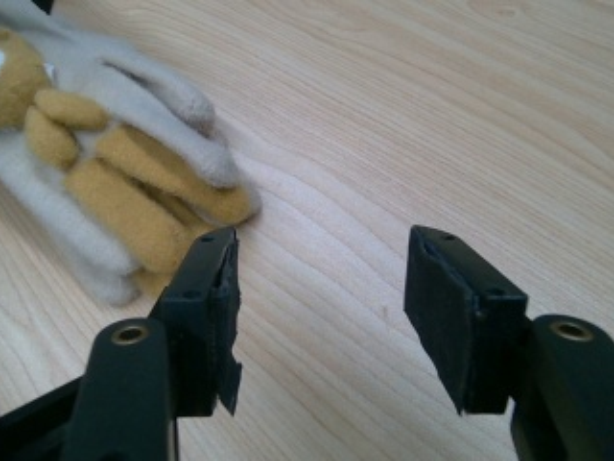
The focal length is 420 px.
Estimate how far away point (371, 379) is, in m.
0.153
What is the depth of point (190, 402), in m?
0.073
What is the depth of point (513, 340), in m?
0.071
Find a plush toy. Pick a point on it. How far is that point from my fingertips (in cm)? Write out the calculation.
Where the fingertips would meet: at (320, 254), depth ≈ 11.2 cm
Plush toy: at (110, 162), depth ≈ 17.1 cm
Forward = object depth - fingertip depth = 17.1 - 11.2 = 5.9 cm
Right of the fingertips ≈ -8.2 cm
Down from the fingertips ≈ -3.4 cm
Straight-line distance = √(forward² + right² + down²) = √(5.9² + (-8.2)² + (-3.4)²) = 10.7 cm
